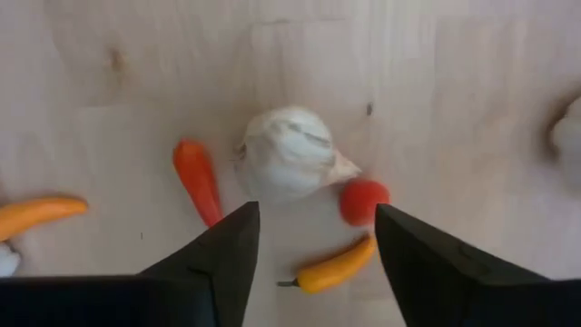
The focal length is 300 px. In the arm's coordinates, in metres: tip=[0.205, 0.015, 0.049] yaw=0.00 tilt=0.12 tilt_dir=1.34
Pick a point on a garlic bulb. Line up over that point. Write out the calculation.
Garlic bulb: at (290, 155)
Where the gripper would land: (315, 197)
Error right in the picture ~ -0.010 m
Error up in the picture ~ 0.020 m
Picture right, in the arm's axes = (cos(yaw), sin(yaw)) = (cos(0.00), sin(0.00)) = (1.000, 0.000)
Picture up, in the arm's axes = (-sin(yaw), cos(yaw)) = (0.000, 1.000)
Move = error right * picture right + error up * picture up = -0.010 * (1.000, 0.000) + 0.020 * (0.000, 1.000) = (-0.010, 0.020) m
Goal = tip + move = (0.205, 0.015) + (-0.010, 0.020) = (0.195, 0.035) m
Distance to move = sqrt((-0.010)**2 + 0.020**2) = 0.022 m
Lined up before moving (within 0.02 m)? 0.022 >= 0.02, so no
